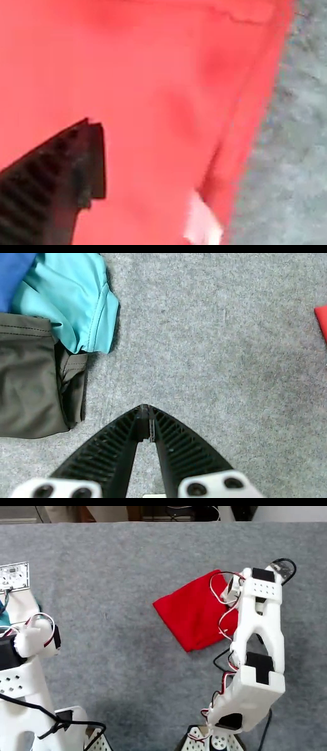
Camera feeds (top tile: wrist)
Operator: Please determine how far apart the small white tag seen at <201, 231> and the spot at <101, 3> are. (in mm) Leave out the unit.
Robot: 86
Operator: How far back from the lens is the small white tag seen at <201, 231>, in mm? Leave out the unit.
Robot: 196
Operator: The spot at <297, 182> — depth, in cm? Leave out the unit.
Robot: 18.2
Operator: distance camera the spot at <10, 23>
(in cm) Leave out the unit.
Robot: 16.0
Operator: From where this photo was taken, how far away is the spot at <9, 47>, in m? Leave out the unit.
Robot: 0.164
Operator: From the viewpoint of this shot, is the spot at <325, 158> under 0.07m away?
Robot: No.
